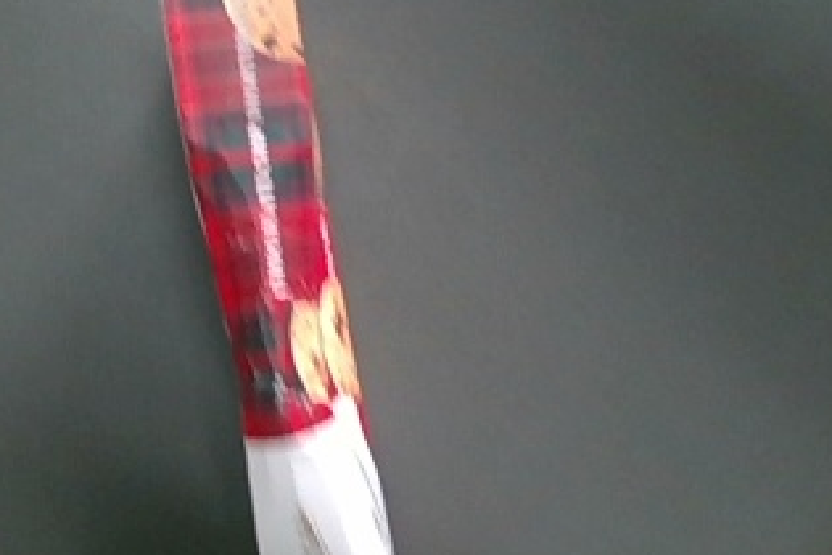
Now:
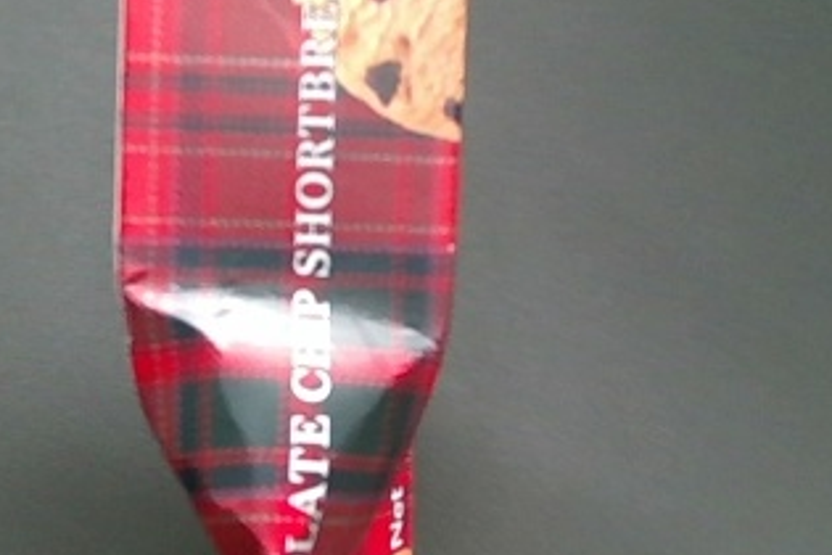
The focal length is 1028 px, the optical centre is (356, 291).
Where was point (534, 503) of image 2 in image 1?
[417, 245]
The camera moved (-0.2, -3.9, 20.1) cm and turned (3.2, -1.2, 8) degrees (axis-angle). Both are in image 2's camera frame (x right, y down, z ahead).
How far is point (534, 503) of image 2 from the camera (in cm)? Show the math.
In image 1: (417, 245)
Lens distortion: small
Without the rotation = (417, 245) rotated by (-3.2, 1.2, -8) degrees = (435, 293)
Parallax in y = 293 - 503 = -210 px
Pixels from centre = 293 - 291 = 2 px
Depth = (focal length × move down - pixels from centre × move ahead) / parallax = (1028 × (-3.9) - 2 × 20.1) / (-210) = (-4009.2 - 40.2) / (-210) = -4049.4 / (-210) = 19.3 cm
